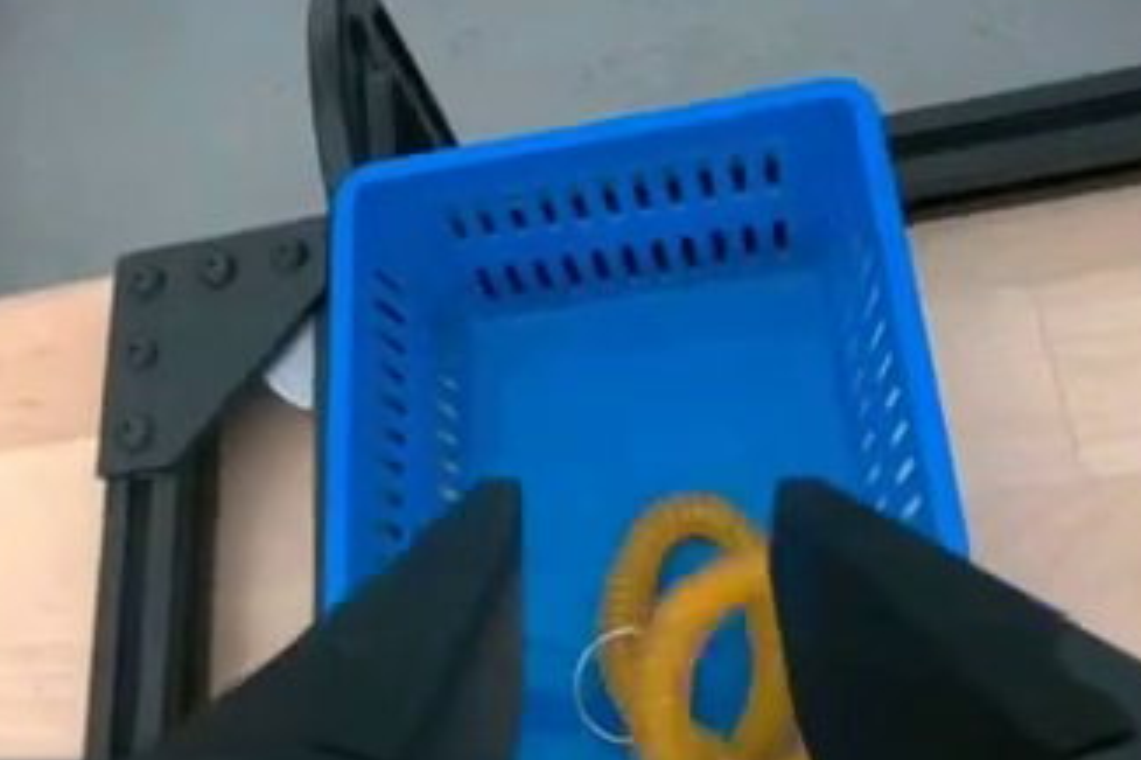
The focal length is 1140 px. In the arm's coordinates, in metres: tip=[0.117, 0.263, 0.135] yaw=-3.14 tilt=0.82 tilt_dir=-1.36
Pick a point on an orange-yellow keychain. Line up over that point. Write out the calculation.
Orange-yellow keychain: at (694, 677)
Spot straight below the gripper: (727, 701)
Offset right in the image ≈ -0.006 m
Offset up in the image ≈ 0.005 m
Image right, in the arm's axes = (cos(yaw), sin(yaw)) = (cos(-3.14), sin(-3.14)) = (-1.000, -0.002)
Image up, in the arm's axes = (-sin(yaw), cos(yaw)) = (0.002, -1.000)
Move = offset right * image right + offset up * image up = -0.006 * (-1.000, -0.002) + 0.005 * (0.002, -1.000) = (0.006, -0.005) m
New position = tip + move = (0.117, 0.263) + (0.006, -0.005) = (0.123, 0.258) m
Distance to move = sqrt(0.006^2 + (-0.005)^2) = 0.008 m
Already lined up (within 0.02 m)? 0.008 < 0.02, so yes
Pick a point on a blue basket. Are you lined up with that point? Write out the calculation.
Blue basket: at (421, 344)
Spot straight below the gripper: (727, 701)
Offset right in the image ≈ -0.061 m
Offset up in the image ≈ 0.076 m
Image right, in the arm's axes = (cos(yaw), sin(yaw)) = (cos(-3.14), sin(-3.14)) = (-1.000, -0.002)
Image up, in the arm's axes = (-sin(yaw), cos(yaw)) = (0.002, -1.000)
Move = offset right * image right + offset up * image up = -0.061 * (-1.000, -0.002) + 0.076 * (0.002, -1.000) = (0.061, -0.076) m
New position = tip + move = (0.117, 0.263) + (0.061, -0.076) = (0.178, 0.187) m
Distance to move = sqrt(0.061^2 + (-0.076)^2) = 0.097 m
Lined up (within 0.02 m)? 0.097 >= 0.02, so no
